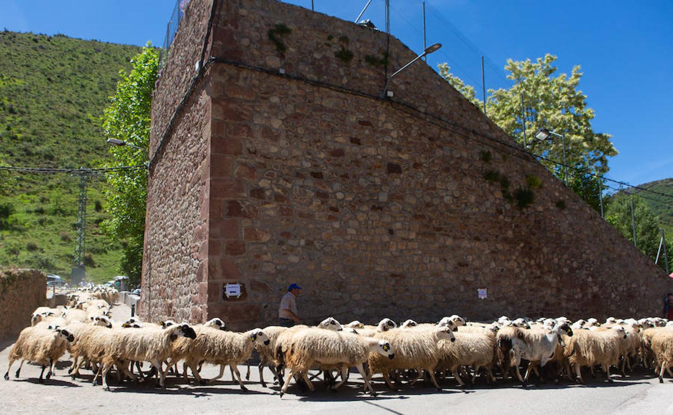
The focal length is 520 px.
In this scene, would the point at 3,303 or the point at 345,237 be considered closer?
the point at 345,237

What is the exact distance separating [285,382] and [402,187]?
650 cm

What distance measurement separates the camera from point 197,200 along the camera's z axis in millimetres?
10609

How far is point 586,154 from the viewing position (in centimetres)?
2827

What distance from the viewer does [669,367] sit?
927 centimetres

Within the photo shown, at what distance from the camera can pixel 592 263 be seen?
16766mm

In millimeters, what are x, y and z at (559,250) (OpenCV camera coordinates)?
(6872, 1313, 15852)

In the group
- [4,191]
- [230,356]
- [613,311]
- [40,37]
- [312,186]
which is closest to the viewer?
[230,356]

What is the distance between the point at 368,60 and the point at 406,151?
93.8 inches

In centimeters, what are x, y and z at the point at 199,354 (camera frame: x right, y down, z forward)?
(-200, 215, 753)

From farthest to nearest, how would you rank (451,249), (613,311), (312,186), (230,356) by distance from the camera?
(613,311)
(451,249)
(312,186)
(230,356)

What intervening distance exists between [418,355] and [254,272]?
12.0ft

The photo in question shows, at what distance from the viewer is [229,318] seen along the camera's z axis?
9.54 m

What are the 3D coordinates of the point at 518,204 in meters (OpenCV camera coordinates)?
(5.26, -0.07, 14.91)

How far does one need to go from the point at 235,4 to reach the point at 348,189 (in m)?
4.56

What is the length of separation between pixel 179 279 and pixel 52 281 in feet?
104

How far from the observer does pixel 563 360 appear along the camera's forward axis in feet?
30.0

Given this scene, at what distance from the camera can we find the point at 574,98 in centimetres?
2858

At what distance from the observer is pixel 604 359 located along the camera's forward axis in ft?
29.7

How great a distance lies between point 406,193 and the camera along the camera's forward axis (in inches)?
488

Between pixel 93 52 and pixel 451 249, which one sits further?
pixel 93 52

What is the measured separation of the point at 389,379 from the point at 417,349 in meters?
0.68

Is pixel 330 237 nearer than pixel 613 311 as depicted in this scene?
Yes
